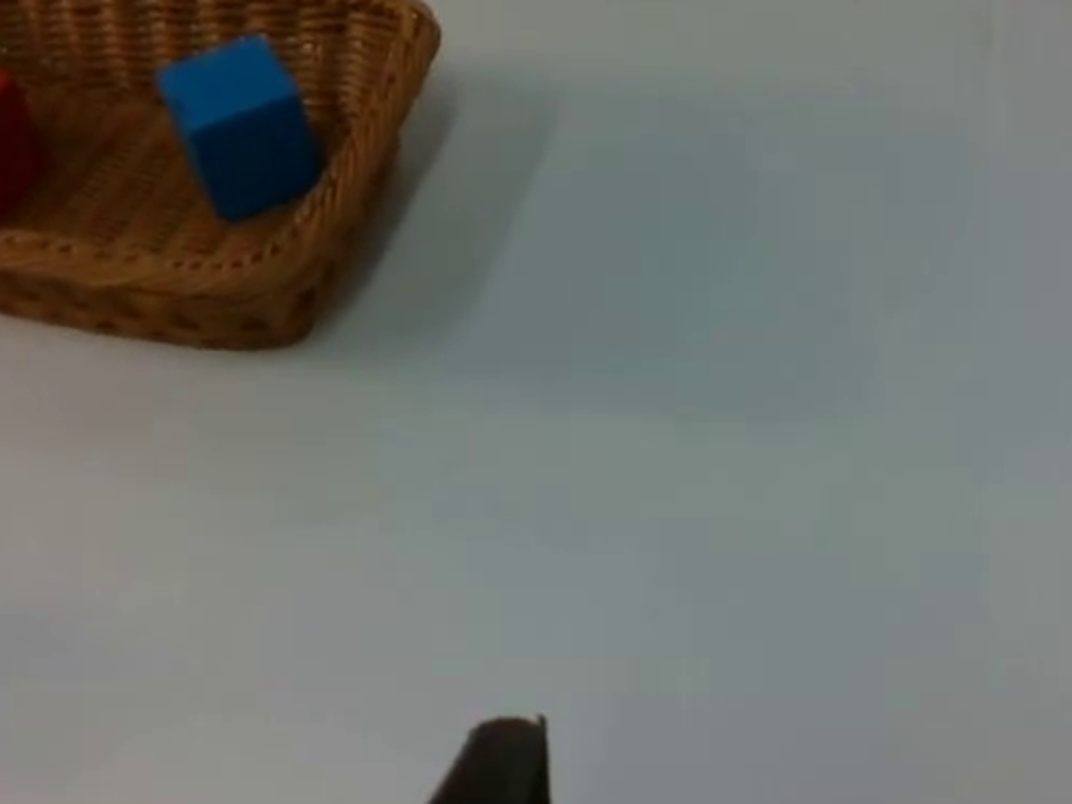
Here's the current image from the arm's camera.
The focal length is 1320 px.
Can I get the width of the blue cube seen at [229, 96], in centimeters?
5.1 centimeters.

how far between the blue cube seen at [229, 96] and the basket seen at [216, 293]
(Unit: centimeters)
11.1 centimeters.

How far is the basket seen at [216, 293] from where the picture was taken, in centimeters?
49.8 centimeters.

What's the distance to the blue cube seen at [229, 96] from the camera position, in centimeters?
56.2 centimeters.

